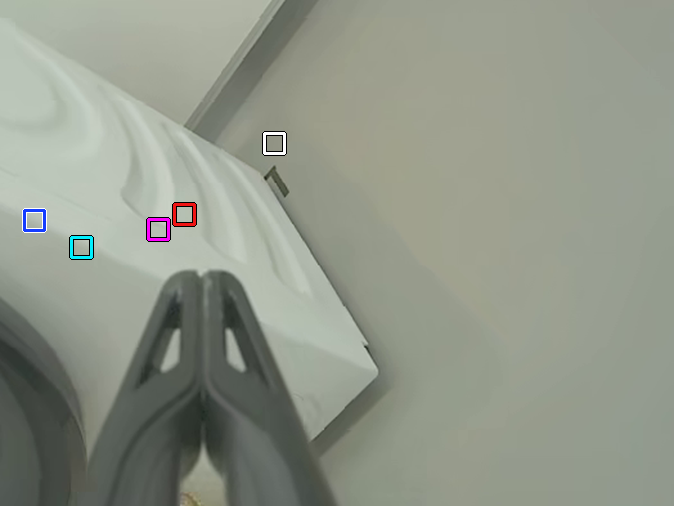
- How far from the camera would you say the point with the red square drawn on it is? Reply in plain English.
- About 63.3cm.
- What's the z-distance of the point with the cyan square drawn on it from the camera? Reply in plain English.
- 43.4cm or so.
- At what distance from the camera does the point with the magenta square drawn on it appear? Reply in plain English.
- 54.9cm or so.
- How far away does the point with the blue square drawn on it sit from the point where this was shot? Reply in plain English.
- I'd say 41.0cm.
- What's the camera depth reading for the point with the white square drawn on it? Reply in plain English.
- Roughly 103.0cm from the viewpoint.
